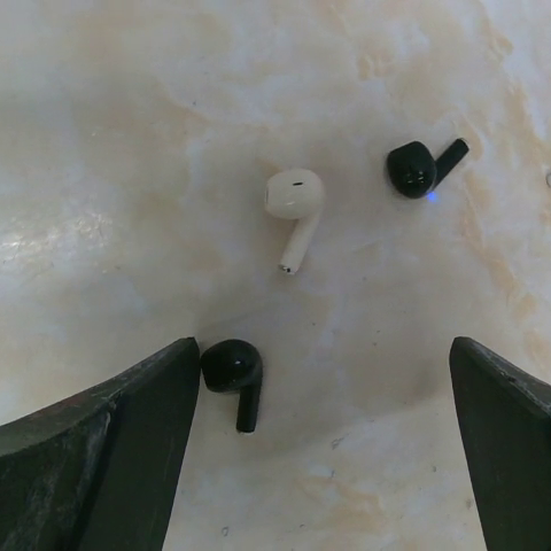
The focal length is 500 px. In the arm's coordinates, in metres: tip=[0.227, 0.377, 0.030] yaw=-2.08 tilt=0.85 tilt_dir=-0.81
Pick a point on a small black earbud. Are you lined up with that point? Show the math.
Small black earbud: at (231, 361)
Spot straight below the gripper: (310, 338)
Error right in the image ≈ -0.026 m
Error up in the image ≈ -0.004 m
Image right, in the arm's axes = (cos(yaw), sin(yaw)) = (cos(-2.08), sin(-2.08)) = (-0.487, -0.873)
Image up, in the arm's axes = (-sin(yaw), cos(yaw)) = (0.873, -0.487)
Move = error right × image right + error up × image up = -0.026 × (-0.487, -0.873) + (-0.004) × (0.873, -0.487) = (0.009, 0.025) m
New position = tip + move = (0.227, 0.377) + (0.009, 0.025) = (0.236, 0.402) m
Distance to move = √(0.009² + 0.025²) = 0.027 m
Lined up (within 0.02 m)? 0.027 ≥ 0.02, so no
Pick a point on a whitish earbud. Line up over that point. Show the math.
Whitish earbud: at (295, 188)
Spot straight below the gripper: (310, 338)
Error right in the image ≈ -0.009 m
Error up in the image ≈ 0.047 m
Image right, in the arm's axes = (cos(yaw), sin(yaw)) = (cos(-2.08), sin(-2.08)) = (-0.487, -0.873)
Image up, in the arm's axes = (-sin(yaw), cos(yaw)) = (0.873, -0.487)
Move = error right × image right + error up × image up = -0.009 × (-0.487, -0.873) + 0.047 × (0.873, -0.487) = (0.045, -0.015) m
New position = tip + move = (0.227, 0.377) + (0.045, -0.015) = (0.272, 0.362) m
Distance to move = √(0.045² + (-0.015)²) = 0.047 m
Already lined up (within 0.02 m)? 0.047 ≥ 0.02, so no
